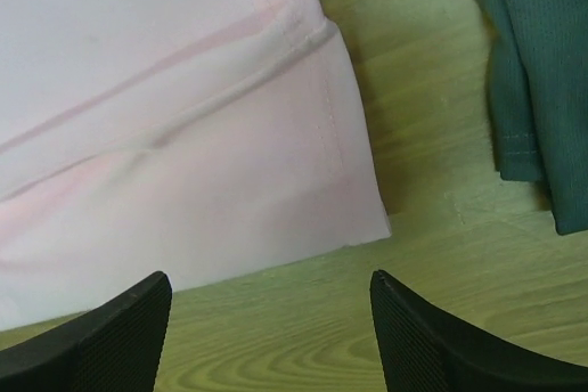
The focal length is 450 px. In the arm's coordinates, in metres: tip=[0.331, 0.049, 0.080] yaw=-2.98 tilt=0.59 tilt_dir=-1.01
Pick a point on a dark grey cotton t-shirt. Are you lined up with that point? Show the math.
Dark grey cotton t-shirt: at (568, 85)
Going straight down, the gripper lands at: (306, 222)
Gap right in the picture ≈ 0.092 m
Gap up in the picture ≈ 0.062 m
Picture right, in the arm's axes = (cos(yaw), sin(yaw)) = (cos(-2.98), sin(-2.98)) = (-0.987, -0.161)
Picture up, in the arm's axes = (-sin(yaw), cos(yaw)) = (0.161, -0.987)
Move = gap right × picture right + gap up × picture up = 0.092 × (-0.987, -0.161) + 0.062 × (0.161, -0.987) = (-0.081, -0.076) m
Goal = tip + move = (0.331, 0.049) + (-0.081, -0.076) = (0.250, -0.027) m
Length of the move = √((-0.081)² + (-0.076)²) = 0.111 m
Lined up (within 0.02 m)? 0.111 ≥ 0.02, so no
